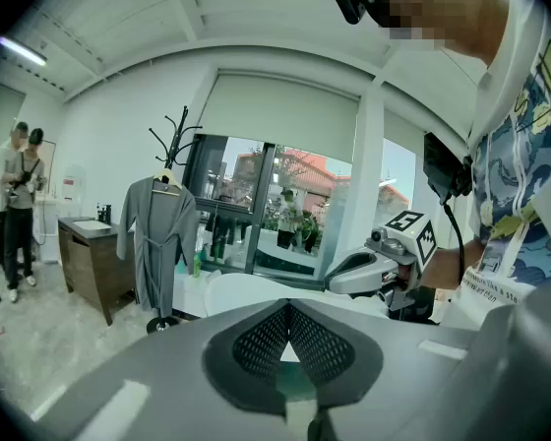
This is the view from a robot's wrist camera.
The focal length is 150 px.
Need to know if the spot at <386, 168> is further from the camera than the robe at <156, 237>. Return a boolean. true
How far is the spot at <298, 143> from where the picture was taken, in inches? Looks like 49 inches.
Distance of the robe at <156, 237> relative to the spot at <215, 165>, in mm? I'd say 872 millimetres.
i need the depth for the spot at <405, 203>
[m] Roughly 1.35 metres.
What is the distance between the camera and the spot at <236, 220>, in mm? Roughly 1392 millimetres.
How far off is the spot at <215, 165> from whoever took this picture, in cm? 140 centimetres from the camera.
